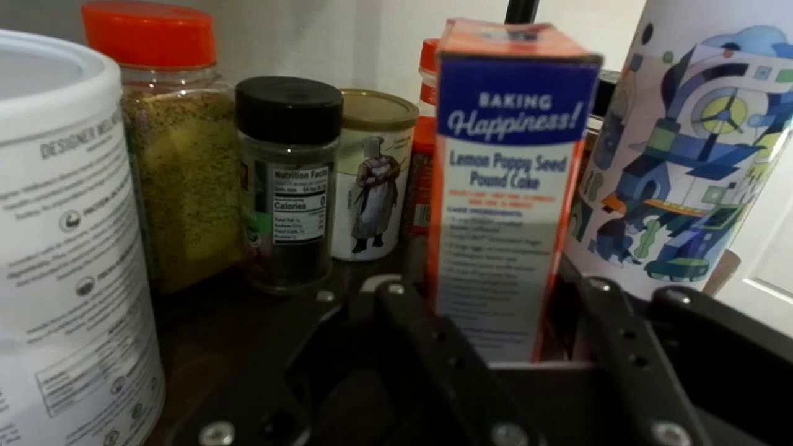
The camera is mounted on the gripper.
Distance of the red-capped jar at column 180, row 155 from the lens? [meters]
0.225 meters
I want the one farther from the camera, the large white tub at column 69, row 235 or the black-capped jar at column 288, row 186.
the black-capped jar
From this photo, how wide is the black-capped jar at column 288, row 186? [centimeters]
5.0 centimeters
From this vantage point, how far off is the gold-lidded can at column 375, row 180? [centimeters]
28.4 centimeters
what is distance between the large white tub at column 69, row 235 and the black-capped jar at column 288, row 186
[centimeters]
11.8 centimeters
